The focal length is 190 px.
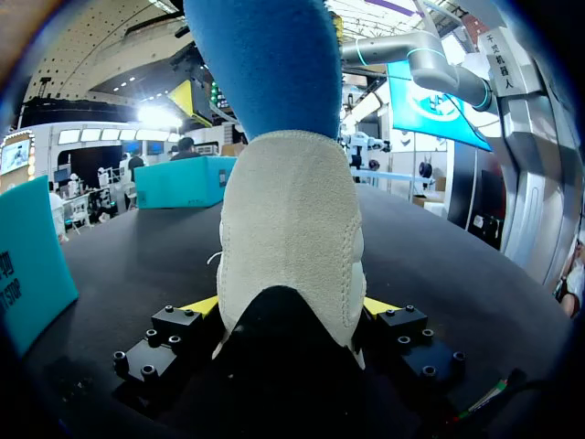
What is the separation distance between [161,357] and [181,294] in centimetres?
13.0

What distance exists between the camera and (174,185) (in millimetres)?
476

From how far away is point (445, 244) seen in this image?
0.260 meters

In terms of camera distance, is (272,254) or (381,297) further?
(381,297)

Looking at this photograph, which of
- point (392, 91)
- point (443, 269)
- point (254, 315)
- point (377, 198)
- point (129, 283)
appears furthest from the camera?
point (392, 91)

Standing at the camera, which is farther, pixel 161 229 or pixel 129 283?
pixel 161 229

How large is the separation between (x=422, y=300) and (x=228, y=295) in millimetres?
175

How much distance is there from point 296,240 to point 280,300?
2.2 cm

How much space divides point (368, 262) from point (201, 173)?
17.72 inches

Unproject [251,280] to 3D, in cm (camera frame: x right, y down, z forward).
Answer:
(-1.5, 2.1, 6.9)

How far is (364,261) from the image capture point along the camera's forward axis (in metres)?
0.227

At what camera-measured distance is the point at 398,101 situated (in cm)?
110.3

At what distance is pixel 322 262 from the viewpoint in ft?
0.221

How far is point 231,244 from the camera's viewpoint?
73 mm

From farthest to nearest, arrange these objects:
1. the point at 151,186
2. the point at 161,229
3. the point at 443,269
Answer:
1. the point at 151,186
2. the point at 161,229
3. the point at 443,269

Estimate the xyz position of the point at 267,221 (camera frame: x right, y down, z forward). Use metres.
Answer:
(-0.008, -0.001, 0.069)

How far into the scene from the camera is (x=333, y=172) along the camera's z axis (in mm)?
69

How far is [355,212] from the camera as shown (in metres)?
0.071

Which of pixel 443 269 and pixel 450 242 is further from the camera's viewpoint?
pixel 450 242

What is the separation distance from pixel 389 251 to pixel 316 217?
0.227m

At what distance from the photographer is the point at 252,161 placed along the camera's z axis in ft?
0.234

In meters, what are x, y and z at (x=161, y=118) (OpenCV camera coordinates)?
(-4.096, -3.353, 4.424)

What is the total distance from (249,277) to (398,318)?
0.066 m
